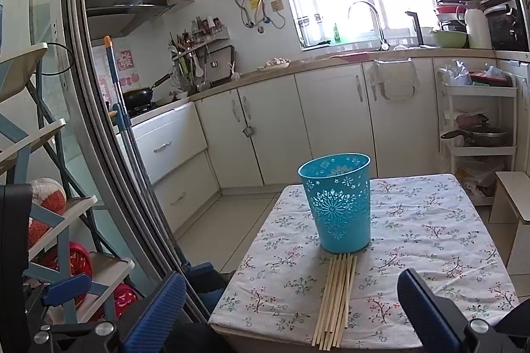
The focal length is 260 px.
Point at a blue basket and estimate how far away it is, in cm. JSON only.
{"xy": [335, 182], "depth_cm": 40.6}
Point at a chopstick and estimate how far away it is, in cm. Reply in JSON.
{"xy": [333, 317], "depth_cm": 35.2}
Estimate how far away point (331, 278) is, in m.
0.429
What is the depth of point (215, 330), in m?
0.378
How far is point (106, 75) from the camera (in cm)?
137.1
